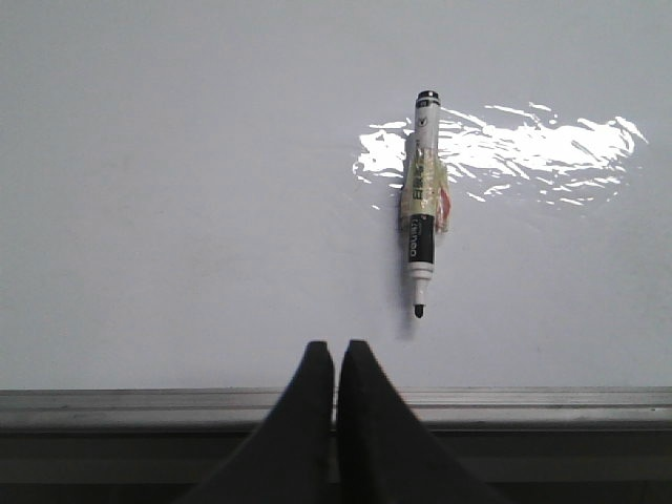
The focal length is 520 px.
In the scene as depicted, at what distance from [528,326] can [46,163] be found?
0.308 m

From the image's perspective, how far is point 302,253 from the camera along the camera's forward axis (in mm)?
311

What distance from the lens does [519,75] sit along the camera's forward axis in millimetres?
357

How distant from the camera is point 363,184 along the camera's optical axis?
1.074 ft

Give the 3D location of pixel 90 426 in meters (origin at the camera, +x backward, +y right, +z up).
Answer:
(-0.276, -0.130, -0.103)

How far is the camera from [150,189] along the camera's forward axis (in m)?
0.321

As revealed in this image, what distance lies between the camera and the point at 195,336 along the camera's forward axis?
0.293 meters

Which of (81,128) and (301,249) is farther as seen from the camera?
(81,128)

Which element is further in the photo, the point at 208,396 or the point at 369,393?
the point at 208,396

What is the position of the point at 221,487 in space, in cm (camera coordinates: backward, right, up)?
(-6.2, -1.4, -3.1)

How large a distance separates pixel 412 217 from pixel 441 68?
4.87 inches

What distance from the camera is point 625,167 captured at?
33.6 centimetres

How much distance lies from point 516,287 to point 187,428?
201 millimetres

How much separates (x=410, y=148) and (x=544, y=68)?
0.113m

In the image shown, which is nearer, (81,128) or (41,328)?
(41,328)

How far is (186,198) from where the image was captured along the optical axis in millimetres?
320

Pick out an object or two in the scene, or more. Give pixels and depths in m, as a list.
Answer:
- uncapped black marker (420, 205): 0.295 m

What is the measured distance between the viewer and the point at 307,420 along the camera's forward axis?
0.080 metres
